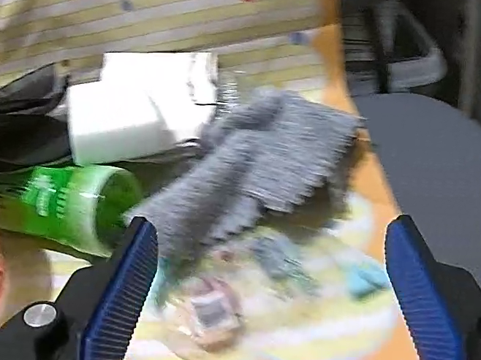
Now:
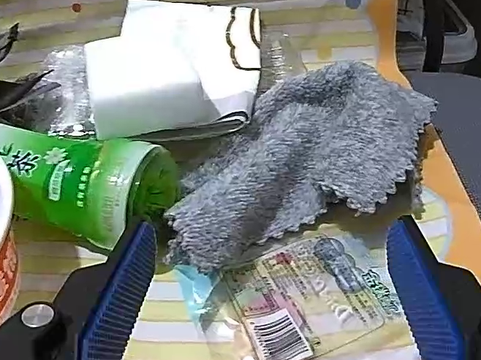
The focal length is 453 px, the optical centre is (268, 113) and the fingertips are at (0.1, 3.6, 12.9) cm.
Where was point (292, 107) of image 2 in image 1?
[238, 133]
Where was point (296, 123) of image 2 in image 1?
[238, 145]
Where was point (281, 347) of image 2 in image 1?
[214, 322]
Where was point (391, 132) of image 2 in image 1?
[306, 145]
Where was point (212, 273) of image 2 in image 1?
[164, 264]
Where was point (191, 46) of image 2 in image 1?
[154, 88]
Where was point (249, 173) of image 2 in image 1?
[191, 184]
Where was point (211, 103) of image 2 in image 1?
[171, 133]
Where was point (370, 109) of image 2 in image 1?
[290, 128]
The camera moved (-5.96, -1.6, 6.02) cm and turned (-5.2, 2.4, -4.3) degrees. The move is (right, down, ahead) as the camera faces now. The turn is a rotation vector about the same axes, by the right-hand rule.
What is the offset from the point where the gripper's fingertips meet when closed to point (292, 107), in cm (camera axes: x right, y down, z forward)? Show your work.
In image 1: (238, 133)
Lens distortion: small
With the camera's turn undone = (238, 133) rotated by (5.2, -2.4, 4.3) degrees = (219, 89)
Shift in x = 219 − 292 = -73 px
Pixels from centre = 219 − 268 = -49 px
Depth = (focal length × move right − pixels from centre × move ahead) ÷ shift = (453 × (-5.96) − (-49) × 6.02) ÷ (-73) = (-2699.88 − (-294.98)) ÷ (-73) = -2404.9 ÷ (-73) = 32.9 cm
Right of the camera = (x − centre x) × depth ÷ focal length = (292 − 268) × 32.9 ÷ 453 = 1.7 cm
Down from the camera = (y − centre y) × depth ÷ focal length = (107 − 113) × 32.9 ÷ 453 = -0.4 cm
From the fingertips = (right, down, depth) − fingertips = (1.7, -0.4, 32.9) − (0.1, 3.6, 12.9) = (1.6, -4.0, 20.0) cm
Between the fingers? no
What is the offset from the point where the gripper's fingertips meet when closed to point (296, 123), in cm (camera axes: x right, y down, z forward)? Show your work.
In image 1: (238, 145)
Lens distortion: small
With the camera's turn undone = (238, 145) rotated by (5.2, -2.4, 4.3) degrees = (218, 101)
Shift in x = 218 − 296 = -78 px
Pixels from centre = 218 − 268 = -50 px
Depth = (focal length × move right − pixels from centre × move ahead) ÷ shift = (453 × (-5.96) − (-50) × 6.02) ÷ (-78) = (-2699.88 − (-301)) ÷ (-78) = -2398.88 ÷ (-78) = 30.8 cm
Right of the camera = (x − centre x) × depth ÷ focal length = (296 − 268) × 30.8 ÷ 453 = 1.9 cm
Down from the camera = (y − centre y) × depth ÷ focal length = (123 − 113) × 30.8 ÷ 453 = 0.7 cm
From the fingertips = (right, down, depth) − fingertips = (1.9, 0.7, 30.8) − (0.1, 3.6, 12.9) = (1.8, -2.9, 17.9) cm
Between the fingers? no
